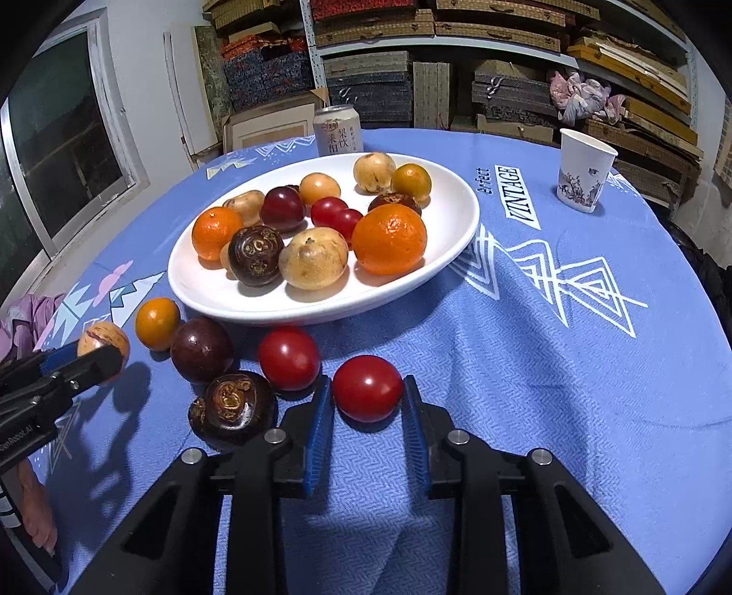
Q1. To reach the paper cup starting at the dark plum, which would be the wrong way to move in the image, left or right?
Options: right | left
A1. left

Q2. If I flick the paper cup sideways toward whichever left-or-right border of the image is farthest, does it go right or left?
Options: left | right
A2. left

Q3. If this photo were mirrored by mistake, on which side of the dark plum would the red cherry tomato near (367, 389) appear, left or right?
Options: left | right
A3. left

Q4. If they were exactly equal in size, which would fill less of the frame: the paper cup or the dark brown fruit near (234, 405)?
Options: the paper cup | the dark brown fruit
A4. the paper cup

